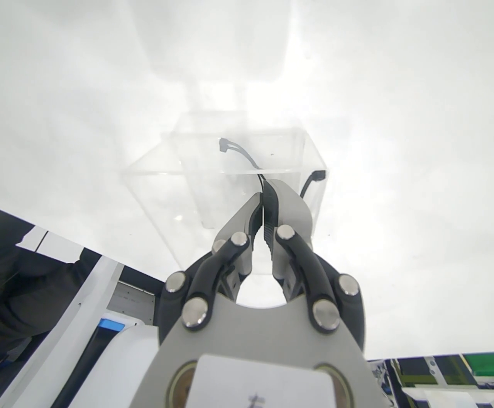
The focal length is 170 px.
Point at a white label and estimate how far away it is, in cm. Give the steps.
Position in the image: (224, 381)
Endpoints: (192, 381), (332, 381)
Span in the image = 332 - 192 = 140 px
True span ≈ 3.5 cm
Depth = focal length * true span / span in the image = 170 * 3.5 / 140 = 4.2 cm
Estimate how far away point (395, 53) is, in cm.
8.4
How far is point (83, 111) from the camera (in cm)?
10.6
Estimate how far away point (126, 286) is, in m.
0.541
